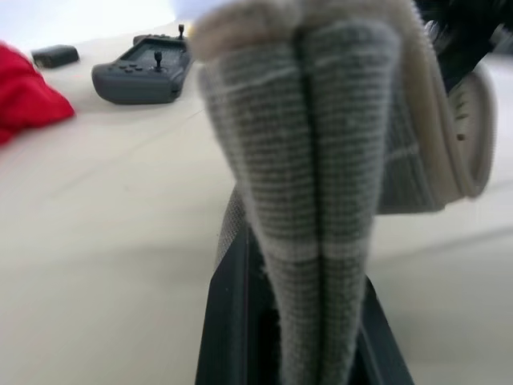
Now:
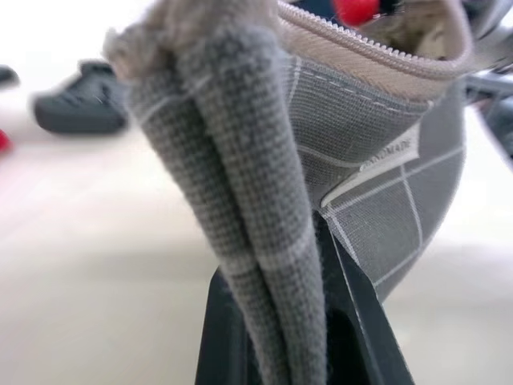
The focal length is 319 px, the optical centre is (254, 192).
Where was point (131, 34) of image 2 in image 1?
moved
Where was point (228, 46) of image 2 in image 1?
moved
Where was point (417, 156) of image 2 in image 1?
moved
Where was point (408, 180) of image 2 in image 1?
moved
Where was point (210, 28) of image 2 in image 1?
moved
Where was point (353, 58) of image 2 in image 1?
out of view
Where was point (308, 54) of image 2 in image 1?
out of view
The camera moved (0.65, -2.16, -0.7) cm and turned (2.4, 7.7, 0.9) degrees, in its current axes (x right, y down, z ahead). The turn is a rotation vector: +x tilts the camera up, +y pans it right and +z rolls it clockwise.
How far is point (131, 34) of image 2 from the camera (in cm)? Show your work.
Same point in image 1: it moved, so can't triangulate
Estimated depth: about 4.9 cm
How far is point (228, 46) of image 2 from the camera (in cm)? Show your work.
Same point in image 1: it moved, so can't triangulate
Estimated depth: about 4.5 cm
